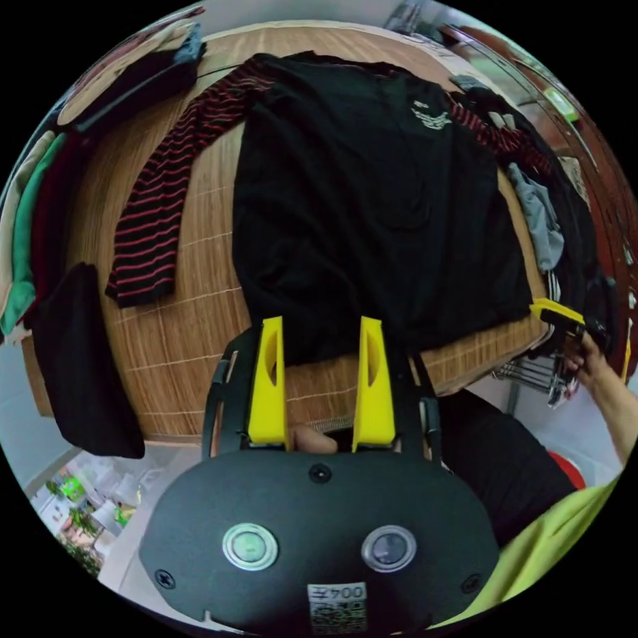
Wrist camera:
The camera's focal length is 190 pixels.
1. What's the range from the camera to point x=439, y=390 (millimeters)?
~230 millimeters
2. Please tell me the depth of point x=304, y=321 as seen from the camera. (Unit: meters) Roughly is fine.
~0.20 meters
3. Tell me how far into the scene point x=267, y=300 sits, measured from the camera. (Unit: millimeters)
~197 millimeters
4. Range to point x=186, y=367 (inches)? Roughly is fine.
~8 inches
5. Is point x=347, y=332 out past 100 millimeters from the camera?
Yes
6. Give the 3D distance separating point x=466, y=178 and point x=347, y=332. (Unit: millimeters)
~354 millimeters
